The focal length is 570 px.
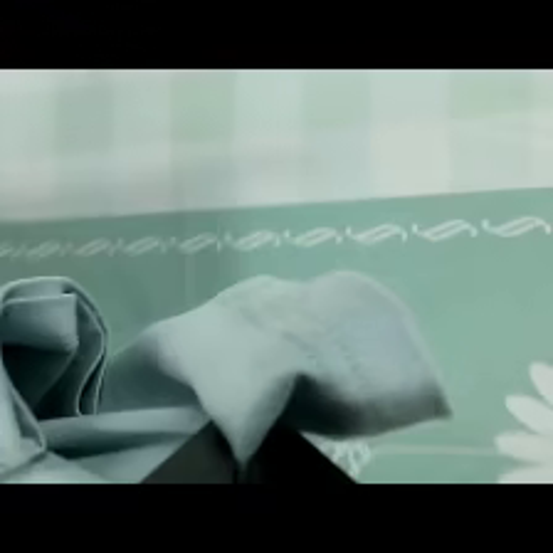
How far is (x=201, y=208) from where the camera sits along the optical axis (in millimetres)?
350

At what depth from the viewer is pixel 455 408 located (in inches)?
12.44

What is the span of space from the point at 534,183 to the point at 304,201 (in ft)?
0.401

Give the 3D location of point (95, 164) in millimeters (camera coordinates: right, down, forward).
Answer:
(-94, -93, 366)

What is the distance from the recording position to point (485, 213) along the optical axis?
0.308 metres

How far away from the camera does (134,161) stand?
1.177 feet

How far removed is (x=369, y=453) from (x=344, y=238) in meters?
0.125

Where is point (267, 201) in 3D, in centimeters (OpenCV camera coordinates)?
(1.7, -6.4, 33.9)

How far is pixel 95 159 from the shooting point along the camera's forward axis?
366 mm

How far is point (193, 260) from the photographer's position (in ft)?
1.157

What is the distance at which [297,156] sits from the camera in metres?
0.334

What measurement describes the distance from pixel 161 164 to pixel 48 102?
0.090m

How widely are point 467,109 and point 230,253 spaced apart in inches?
6.06

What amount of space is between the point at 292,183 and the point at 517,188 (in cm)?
12.2

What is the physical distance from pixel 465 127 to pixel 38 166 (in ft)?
0.871

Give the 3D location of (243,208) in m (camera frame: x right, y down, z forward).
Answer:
(0.002, -0.060, 0.343)

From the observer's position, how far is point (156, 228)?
0.357m

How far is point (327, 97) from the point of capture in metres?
0.328
